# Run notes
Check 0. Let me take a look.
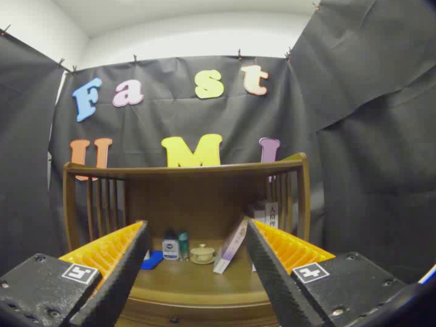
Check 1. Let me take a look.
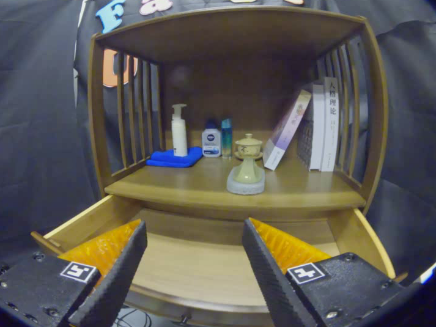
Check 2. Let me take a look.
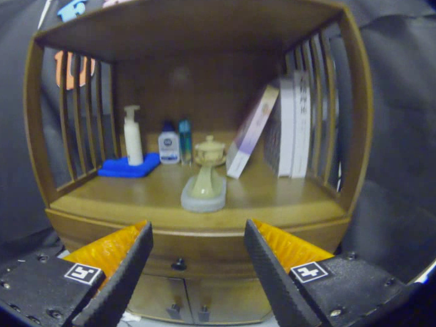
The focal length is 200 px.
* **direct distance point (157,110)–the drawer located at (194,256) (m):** 0.460
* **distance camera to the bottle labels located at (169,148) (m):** 0.545
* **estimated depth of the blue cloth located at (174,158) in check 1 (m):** 0.543
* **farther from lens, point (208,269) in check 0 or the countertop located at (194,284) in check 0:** point (208,269) in check 0
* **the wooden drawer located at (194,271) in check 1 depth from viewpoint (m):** 0.298
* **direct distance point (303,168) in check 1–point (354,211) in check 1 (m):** 0.226
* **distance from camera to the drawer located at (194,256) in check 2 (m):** 0.270
